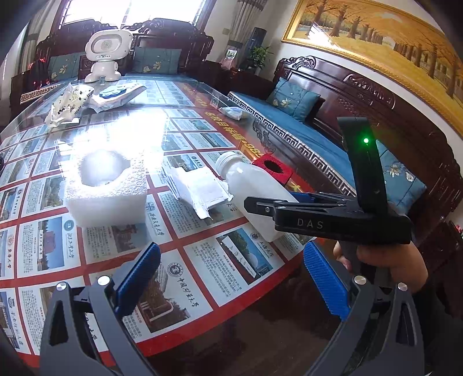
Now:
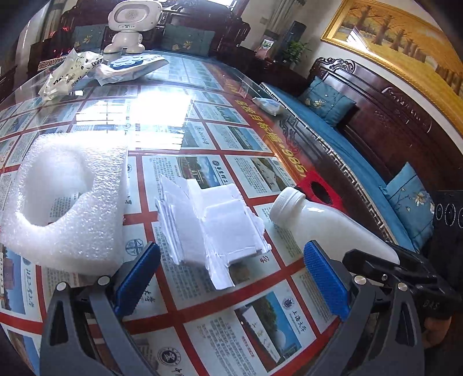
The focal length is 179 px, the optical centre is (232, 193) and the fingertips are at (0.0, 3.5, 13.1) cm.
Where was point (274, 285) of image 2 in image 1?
[242, 224]
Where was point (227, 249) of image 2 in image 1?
[205, 200]
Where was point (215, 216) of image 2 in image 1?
[196, 183]
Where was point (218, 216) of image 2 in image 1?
[198, 183]
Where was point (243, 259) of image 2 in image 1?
[217, 206]
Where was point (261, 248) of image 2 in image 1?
[227, 198]
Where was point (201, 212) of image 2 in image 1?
[187, 183]
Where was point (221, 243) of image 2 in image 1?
[202, 197]
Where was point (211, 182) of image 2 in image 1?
[191, 168]
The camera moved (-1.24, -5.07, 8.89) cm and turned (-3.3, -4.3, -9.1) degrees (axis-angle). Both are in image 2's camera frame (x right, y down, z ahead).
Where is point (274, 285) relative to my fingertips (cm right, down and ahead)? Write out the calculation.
Match in image 1: (242, 224)
Lens distortion: too large to triangulate
Estimated depth ~ 13.9 cm
Right of the camera ~ 3.6 cm
Down from the camera ~ 8.1 cm
From the fingertips = (right, down, depth) - fingertips = (3.6, 8.1, 13.9) - (0.0, 3.5, 13.1) = (3.6, 4.6, 0.8) cm
Between the fingers? no
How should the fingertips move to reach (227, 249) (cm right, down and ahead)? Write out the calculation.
Match in image 1: (205, 200)
Lens distortion: small
Without the rotation = (205, 200) rotated by (3.3, 4.3, 9.1) degrees = (219, 186)
Disparity in y = 186 - 249 = -63 px
Pixels from centre = 186 - 193 = -7 px
Depth = (focal length * move down - pixels from centre * move ahead) / disparity = (179 * (-5.07) - (-7) * 8.89) / (-63) = (-907.53 - (-62.23)) / (-63) = -845.3 / (-63) = 13.4 cm
Right of the camera ~ -0.4 cm
Down from the camera ~ 4.4 cm
From the fingertips = (right, down, depth) - fingertips = (-0.4, 4.4, 13.4) - (0.0, 3.5, 13.1) = (-0.4, 0.9, 0.3) cm
Between the fingers? yes
